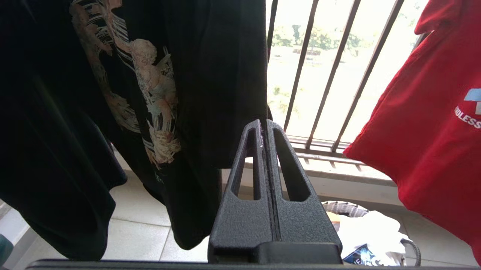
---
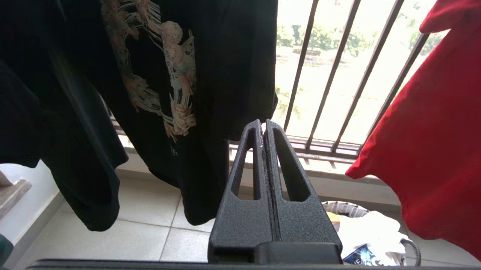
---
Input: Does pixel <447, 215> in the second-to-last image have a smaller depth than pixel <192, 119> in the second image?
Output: nope
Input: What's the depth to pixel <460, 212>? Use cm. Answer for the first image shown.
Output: about 47.5 cm
